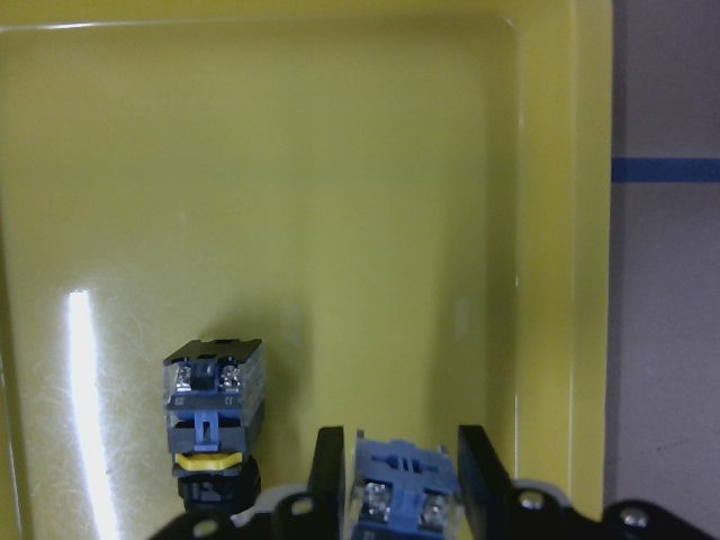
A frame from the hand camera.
Along the camera's viewing axis, pixel (520,55) is 20 cm out.
Along the camera's viewing axis, pixel (386,378) is 21 cm out.
Along the camera's viewing axis, pixel (235,279) is 21 cm out.
Along the camera's viewing axis, pixel (459,249) is 21 cm out.
Along the camera's viewing axis, pixel (501,348) is 21 cm out.
Along the camera's viewing axis, pixel (561,326) is 20 cm out.
Measured in 3D, the distance from pixel (561,326) to pixel (501,348) is 3 cm.
